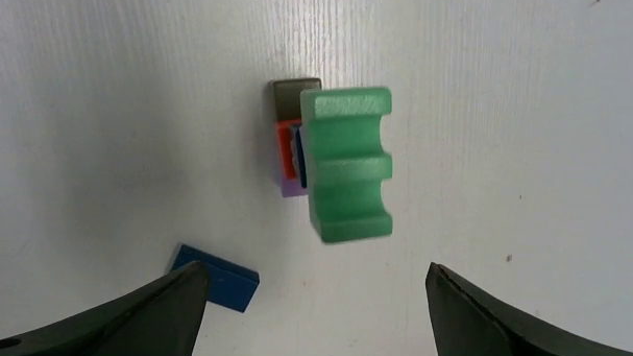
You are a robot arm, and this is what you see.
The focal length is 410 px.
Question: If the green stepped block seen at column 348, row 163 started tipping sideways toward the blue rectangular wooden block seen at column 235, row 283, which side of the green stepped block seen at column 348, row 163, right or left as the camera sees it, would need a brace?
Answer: left

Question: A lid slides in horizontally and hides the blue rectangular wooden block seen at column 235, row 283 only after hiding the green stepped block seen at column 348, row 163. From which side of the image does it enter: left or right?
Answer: right

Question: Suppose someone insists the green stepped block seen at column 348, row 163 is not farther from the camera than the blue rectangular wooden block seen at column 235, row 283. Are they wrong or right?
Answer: right

